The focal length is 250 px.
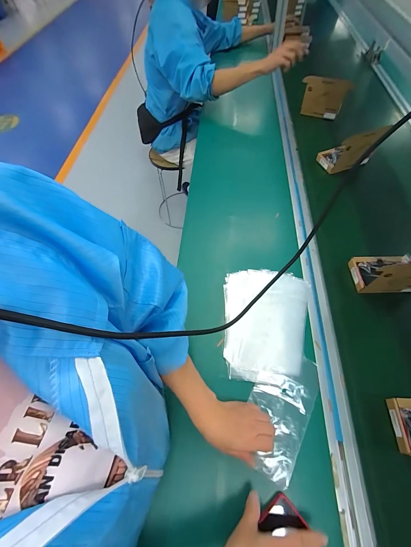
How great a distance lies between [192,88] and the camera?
0.924 meters

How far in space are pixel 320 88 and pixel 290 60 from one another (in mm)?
134

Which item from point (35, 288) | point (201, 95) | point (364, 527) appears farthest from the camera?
point (201, 95)

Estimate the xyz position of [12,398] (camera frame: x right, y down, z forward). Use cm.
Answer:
(-11.6, 7.5, 15.1)

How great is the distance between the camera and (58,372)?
0.160 metres

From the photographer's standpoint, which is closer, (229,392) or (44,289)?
(44,289)

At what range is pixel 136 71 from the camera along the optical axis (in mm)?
1184

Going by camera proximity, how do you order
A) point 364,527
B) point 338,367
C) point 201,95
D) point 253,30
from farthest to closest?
point 253,30
point 201,95
point 338,367
point 364,527

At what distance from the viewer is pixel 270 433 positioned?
1.282 ft

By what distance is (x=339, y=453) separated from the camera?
0.408 meters

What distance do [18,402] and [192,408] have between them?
0.914ft

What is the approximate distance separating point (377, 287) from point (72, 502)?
1.977 ft

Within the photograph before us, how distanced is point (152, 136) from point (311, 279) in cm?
109.2

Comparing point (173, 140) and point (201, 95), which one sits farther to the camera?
point (173, 140)

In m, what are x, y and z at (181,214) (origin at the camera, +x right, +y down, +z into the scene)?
(-0.170, -0.417, 1.767)

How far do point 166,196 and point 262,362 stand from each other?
1.463 m

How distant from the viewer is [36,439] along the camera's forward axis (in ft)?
0.490

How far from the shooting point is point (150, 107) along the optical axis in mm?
1145

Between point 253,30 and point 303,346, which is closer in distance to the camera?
point 303,346

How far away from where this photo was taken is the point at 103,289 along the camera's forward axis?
21.7cm

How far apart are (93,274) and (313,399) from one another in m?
0.434

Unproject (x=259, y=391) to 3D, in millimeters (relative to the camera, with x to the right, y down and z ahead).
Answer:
(97, 213, 453)

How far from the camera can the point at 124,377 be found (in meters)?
0.216
